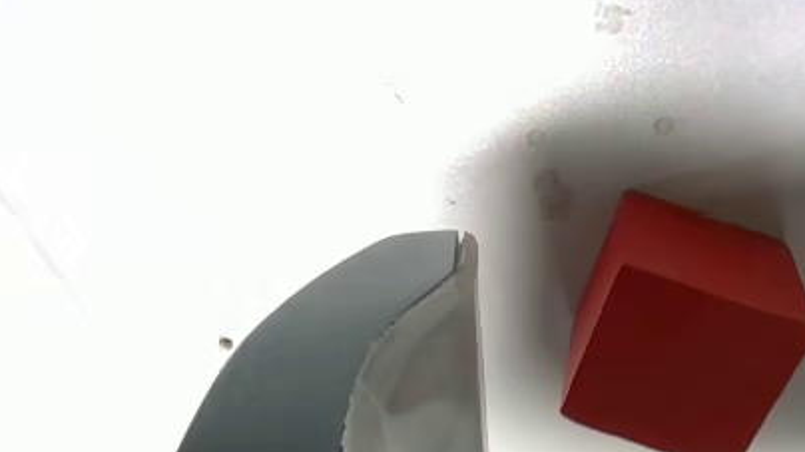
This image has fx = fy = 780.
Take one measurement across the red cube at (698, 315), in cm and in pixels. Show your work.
Physical span ≈ 5.2 cm
Edge pixels: (654, 446), (729, 225)
Apparent span = √((729 − 654)² + (446 − 225)²) = 233 px
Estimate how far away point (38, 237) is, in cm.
22.0
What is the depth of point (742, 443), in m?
0.160
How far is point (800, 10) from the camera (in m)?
0.155
